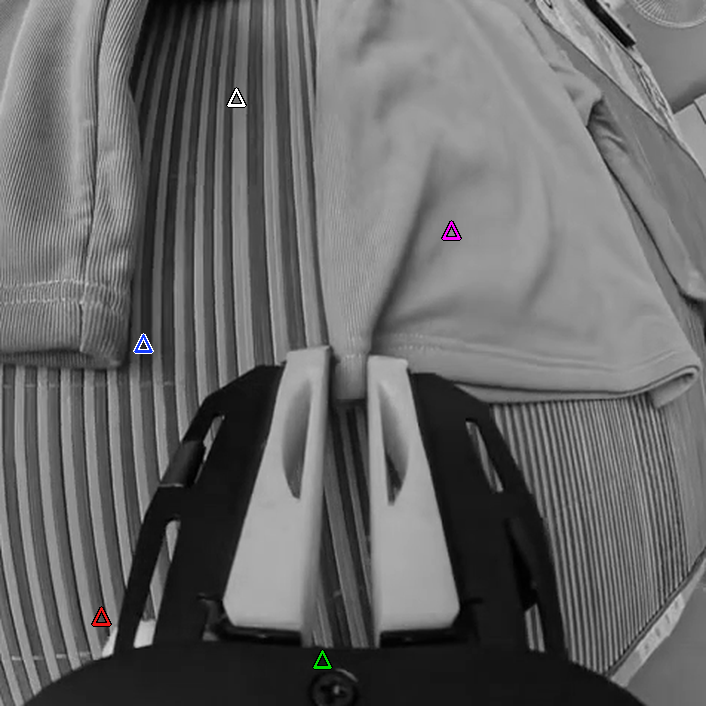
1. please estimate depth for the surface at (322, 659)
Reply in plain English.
I'd estimate 0.048 m.
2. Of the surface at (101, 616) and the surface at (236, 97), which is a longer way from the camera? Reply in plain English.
The surface at (236, 97) is deeper.
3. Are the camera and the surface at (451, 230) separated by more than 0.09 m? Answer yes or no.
Yes
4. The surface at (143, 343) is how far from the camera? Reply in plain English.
I'd estimate 0.127 m.
